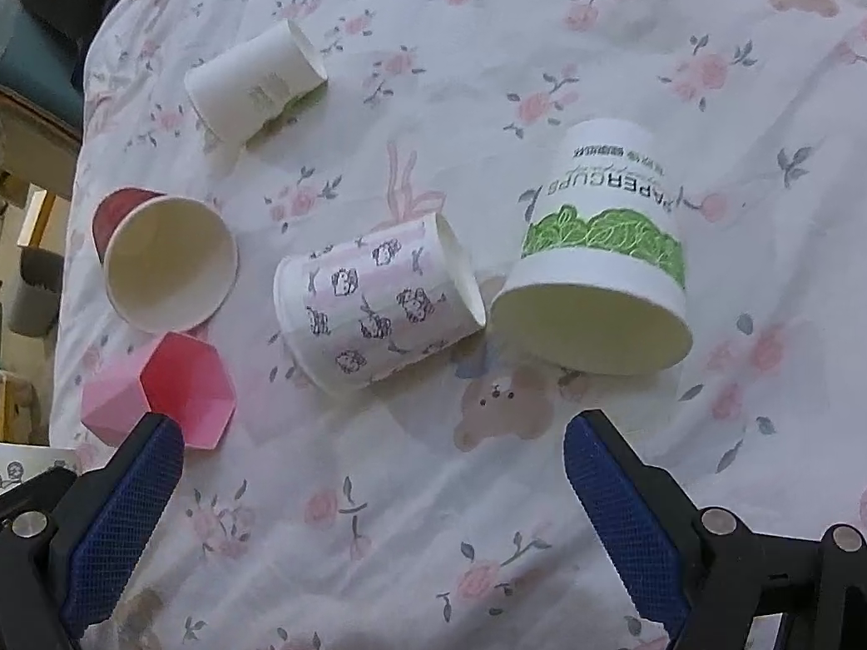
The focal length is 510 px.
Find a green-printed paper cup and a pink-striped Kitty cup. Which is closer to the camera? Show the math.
Green-printed paper cup: pixel (602, 255), depth ≈ 14.4 cm
Pink-striped Kitty cup: pixel (378, 296), depth ≈ 19.5 cm
Depths: 14.4 < 19.5
Answer: green-printed paper cup
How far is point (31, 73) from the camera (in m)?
0.515
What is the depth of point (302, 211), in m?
0.312
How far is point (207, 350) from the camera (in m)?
0.287
